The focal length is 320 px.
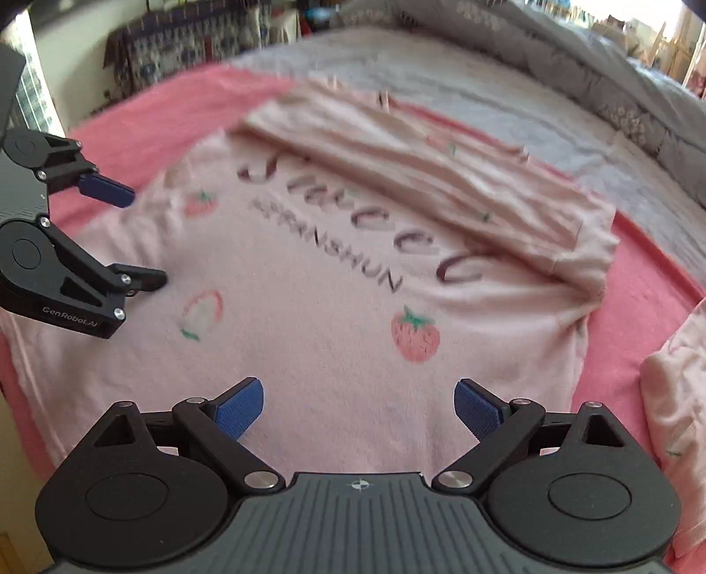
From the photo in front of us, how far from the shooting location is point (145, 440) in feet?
0.20

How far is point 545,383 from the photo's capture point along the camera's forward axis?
0.18m

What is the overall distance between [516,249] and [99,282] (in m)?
0.28

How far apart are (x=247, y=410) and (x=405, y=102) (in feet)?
1.48

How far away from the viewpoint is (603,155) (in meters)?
0.41

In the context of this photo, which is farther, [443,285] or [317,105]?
[317,105]

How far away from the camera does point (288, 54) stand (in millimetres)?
525

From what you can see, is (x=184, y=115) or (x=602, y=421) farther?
(x=184, y=115)

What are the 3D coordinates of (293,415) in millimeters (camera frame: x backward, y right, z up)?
(-166, -35, -59)

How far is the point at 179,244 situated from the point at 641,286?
17.60 inches

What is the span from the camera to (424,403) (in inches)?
6.89

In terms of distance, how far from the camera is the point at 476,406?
115mm

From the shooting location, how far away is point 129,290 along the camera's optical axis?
16.2 cm

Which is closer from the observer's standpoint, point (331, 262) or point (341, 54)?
point (331, 262)

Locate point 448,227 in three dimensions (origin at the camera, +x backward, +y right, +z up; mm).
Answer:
(-251, 70, 61)

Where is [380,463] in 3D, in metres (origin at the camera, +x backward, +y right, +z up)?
(-0.155, 0.011, -0.081)

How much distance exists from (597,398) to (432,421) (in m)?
0.14

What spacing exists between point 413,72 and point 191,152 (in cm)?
43.7

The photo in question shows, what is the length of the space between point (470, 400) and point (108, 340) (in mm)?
219

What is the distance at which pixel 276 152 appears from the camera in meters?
0.29

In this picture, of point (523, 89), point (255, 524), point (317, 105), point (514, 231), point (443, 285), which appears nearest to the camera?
point (255, 524)

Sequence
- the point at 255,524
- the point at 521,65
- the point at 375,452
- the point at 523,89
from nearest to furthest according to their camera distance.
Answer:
the point at 255,524 < the point at 375,452 < the point at 523,89 < the point at 521,65

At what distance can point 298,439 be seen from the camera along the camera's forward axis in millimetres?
159
